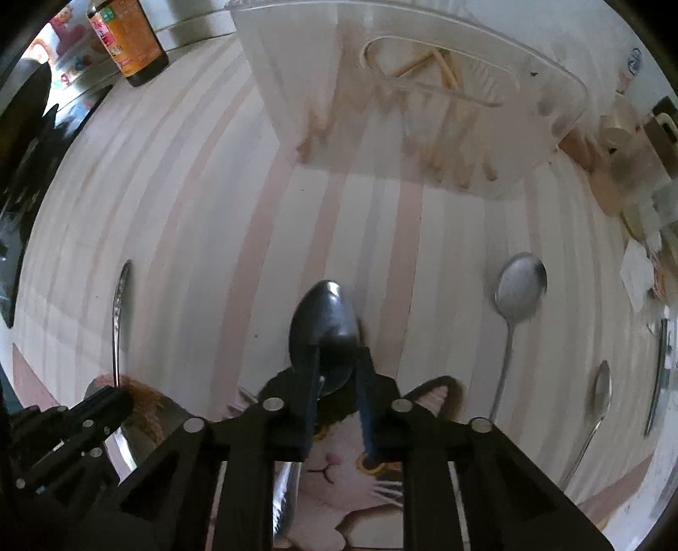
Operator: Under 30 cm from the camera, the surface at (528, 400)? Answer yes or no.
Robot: Yes.
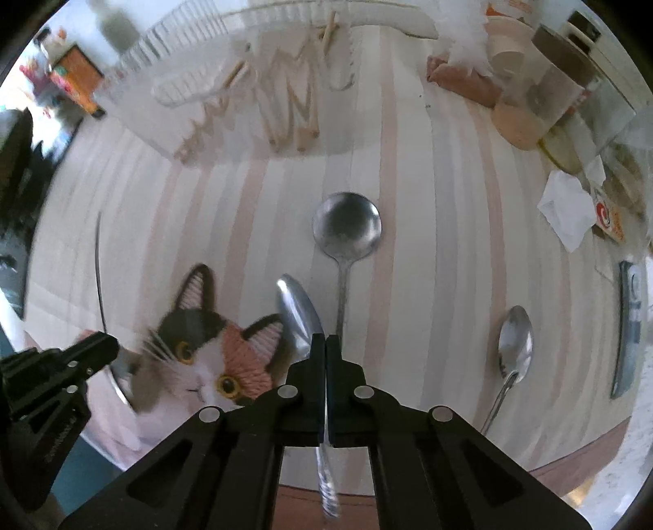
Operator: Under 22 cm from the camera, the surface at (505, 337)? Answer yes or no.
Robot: Yes.
